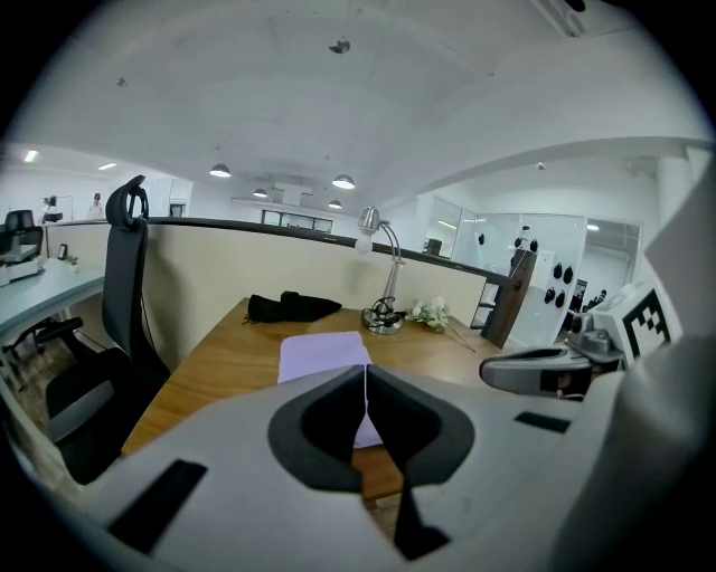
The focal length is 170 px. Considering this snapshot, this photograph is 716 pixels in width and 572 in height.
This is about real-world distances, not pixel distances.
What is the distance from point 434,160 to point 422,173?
0.343m

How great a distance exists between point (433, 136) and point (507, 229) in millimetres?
2319

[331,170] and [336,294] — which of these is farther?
[331,170]

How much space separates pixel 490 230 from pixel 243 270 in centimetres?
436.5

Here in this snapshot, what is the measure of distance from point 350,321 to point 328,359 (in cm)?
25.8

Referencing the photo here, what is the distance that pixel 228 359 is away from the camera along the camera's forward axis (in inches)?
11.60

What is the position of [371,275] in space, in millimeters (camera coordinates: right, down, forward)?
(42, -34, 685)

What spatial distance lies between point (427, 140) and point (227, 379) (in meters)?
3.523

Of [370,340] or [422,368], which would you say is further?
[370,340]

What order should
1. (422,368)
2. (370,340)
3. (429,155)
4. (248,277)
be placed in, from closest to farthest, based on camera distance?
(422,368)
(370,340)
(248,277)
(429,155)

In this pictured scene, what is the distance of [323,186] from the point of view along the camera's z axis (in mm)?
4585

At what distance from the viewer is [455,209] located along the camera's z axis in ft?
11.374

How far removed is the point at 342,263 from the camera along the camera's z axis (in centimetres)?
64.6

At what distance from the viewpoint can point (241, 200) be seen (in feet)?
15.215

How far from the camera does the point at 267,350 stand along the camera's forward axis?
1.187 ft

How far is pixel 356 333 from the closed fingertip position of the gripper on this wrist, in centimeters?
38.7

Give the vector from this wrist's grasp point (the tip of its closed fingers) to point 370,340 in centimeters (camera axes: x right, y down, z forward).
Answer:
(2.0, 12.4, 40.0)

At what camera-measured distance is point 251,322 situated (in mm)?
450

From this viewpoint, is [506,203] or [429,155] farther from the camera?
[506,203]

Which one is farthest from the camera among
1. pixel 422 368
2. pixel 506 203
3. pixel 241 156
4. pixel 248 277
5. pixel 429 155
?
pixel 241 156

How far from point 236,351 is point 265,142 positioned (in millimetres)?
4814

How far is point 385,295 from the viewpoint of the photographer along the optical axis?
1.933 ft

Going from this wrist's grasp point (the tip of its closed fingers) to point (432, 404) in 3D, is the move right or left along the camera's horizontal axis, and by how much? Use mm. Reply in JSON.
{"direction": "right", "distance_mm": 19}

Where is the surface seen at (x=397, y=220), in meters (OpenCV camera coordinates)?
(0.904, -1.590, 4.048)

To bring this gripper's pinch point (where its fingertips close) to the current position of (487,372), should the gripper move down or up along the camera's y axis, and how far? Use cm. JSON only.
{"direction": "down", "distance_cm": 3.7}

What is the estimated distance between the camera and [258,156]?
3425 millimetres

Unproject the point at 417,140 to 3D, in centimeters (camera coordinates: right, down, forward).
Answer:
(102.7, -264.0, 245.6)
